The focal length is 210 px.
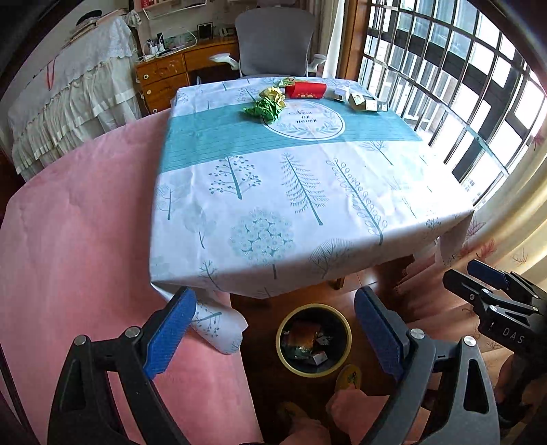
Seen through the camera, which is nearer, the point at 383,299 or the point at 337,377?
the point at 337,377

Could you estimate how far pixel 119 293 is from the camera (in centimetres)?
35.9

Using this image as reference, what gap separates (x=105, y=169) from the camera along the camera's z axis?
55.8 cm

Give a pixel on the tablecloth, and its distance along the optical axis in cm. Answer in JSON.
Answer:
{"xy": [273, 191], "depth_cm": 32.2}

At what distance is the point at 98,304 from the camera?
13.35 inches

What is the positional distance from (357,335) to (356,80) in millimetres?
1486

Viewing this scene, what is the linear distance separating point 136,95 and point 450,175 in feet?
5.87

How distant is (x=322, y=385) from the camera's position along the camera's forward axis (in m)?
0.68

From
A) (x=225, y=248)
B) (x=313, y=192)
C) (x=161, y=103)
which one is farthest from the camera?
(x=161, y=103)

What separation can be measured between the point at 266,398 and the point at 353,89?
1.21 metres

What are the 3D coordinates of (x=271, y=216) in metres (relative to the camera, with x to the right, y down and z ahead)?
(-0.001, -0.021, 0.298)

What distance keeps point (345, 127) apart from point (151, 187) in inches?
20.85

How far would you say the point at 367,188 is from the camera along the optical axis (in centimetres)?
32.8

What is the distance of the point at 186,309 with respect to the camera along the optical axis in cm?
9.9

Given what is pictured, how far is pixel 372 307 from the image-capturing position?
0.09 meters

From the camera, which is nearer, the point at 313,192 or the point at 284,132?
the point at 313,192

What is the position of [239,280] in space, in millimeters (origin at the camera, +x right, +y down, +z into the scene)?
(-46, 67, 278)

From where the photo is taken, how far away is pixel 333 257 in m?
0.29
